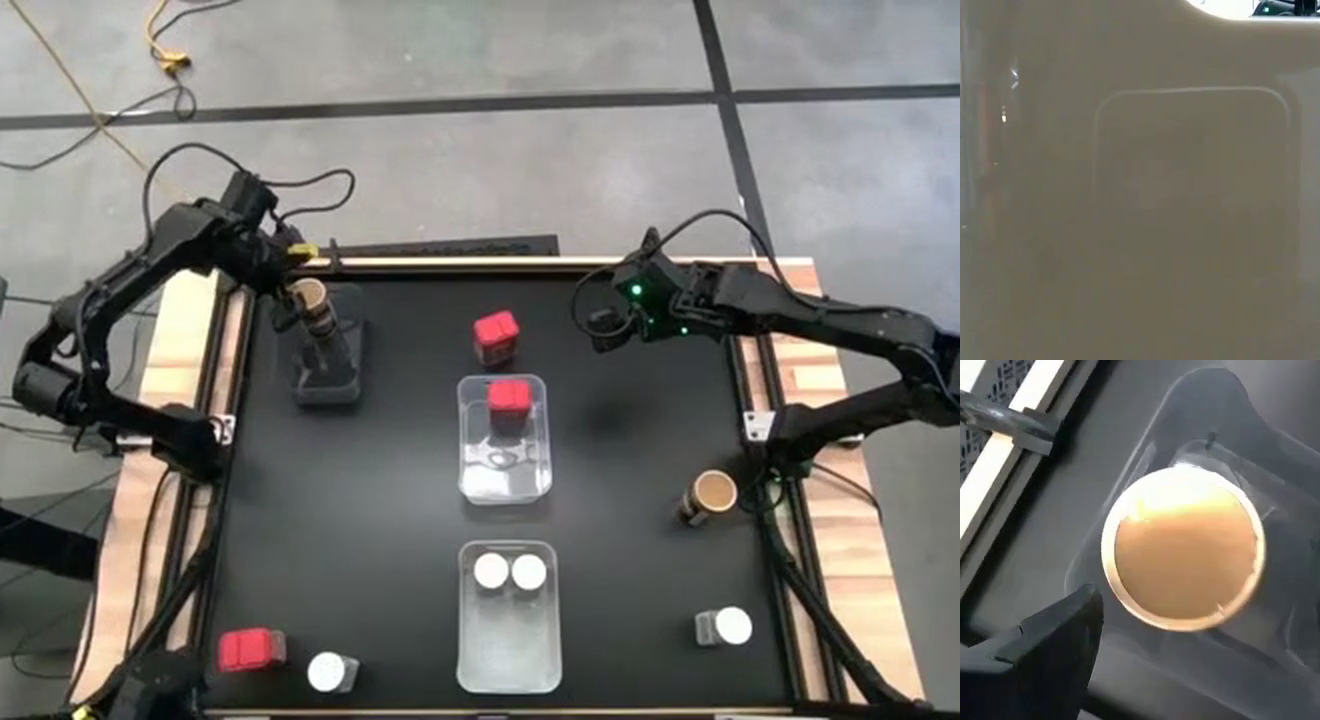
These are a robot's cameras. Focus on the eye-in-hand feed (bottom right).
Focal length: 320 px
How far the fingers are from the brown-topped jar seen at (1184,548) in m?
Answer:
0.02 m
